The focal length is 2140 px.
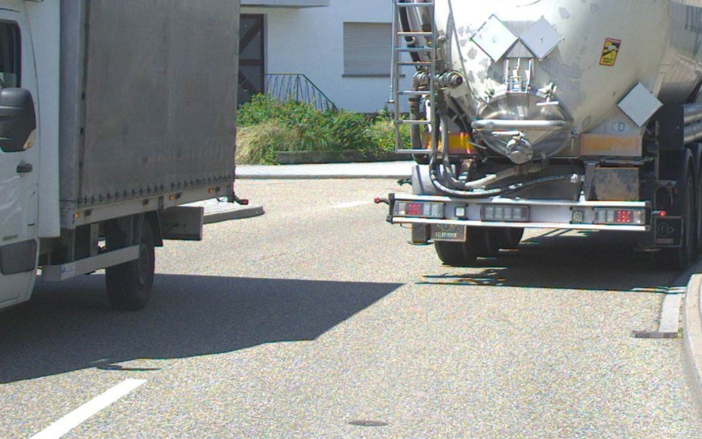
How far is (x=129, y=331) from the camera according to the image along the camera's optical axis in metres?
14.8

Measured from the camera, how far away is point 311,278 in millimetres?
19467

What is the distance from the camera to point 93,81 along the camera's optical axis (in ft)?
45.5

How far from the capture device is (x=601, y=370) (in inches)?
516

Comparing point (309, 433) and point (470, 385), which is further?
point (470, 385)

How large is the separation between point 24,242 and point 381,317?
13.3 feet

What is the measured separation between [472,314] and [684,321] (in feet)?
5.37

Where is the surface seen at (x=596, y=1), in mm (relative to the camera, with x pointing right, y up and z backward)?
(2109, 1864, -18363)

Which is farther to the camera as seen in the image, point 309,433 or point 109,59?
point 109,59

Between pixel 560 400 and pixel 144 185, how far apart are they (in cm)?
416

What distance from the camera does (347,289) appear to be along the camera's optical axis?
1857 cm

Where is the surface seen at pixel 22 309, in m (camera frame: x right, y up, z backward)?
(-1.99, -0.54, -13.06)

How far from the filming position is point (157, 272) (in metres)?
16.3

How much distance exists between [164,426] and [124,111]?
161 inches

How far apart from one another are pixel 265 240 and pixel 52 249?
34.8 ft

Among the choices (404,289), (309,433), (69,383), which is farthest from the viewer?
(404,289)

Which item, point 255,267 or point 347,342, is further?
point 255,267

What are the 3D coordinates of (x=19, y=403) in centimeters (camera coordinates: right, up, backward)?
(-171, -95, -1120)

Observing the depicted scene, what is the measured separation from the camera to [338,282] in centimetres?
1927

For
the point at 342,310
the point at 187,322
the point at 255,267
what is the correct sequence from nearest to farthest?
1. the point at 187,322
2. the point at 342,310
3. the point at 255,267

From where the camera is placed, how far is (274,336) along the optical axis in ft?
48.5

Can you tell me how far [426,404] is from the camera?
11.5 meters

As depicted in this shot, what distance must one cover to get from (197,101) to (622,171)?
14.7ft
